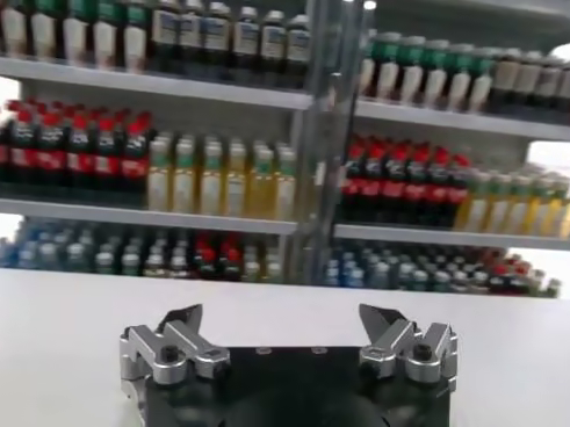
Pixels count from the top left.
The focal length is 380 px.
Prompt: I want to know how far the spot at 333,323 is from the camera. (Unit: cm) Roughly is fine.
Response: 52

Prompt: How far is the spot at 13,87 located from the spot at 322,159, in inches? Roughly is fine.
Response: 48

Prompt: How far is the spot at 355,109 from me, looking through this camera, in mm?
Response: 971

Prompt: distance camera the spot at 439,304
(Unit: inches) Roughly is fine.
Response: 24

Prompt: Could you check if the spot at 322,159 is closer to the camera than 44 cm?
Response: no

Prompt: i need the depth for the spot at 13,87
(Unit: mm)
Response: 1376

